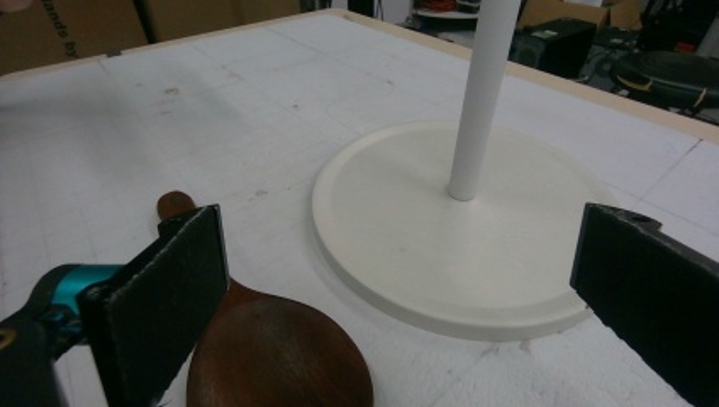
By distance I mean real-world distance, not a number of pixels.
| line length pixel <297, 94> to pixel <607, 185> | 31.0 cm |
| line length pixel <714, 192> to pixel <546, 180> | 12.5 cm |
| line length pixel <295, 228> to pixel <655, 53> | 131.5 cm |
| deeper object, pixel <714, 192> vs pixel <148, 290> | pixel <714, 192> |
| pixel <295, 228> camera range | 24.6 cm |
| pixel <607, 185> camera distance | 27.5 cm |
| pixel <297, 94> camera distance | 41.2 cm |
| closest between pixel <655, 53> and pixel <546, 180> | pixel <546, 180> |
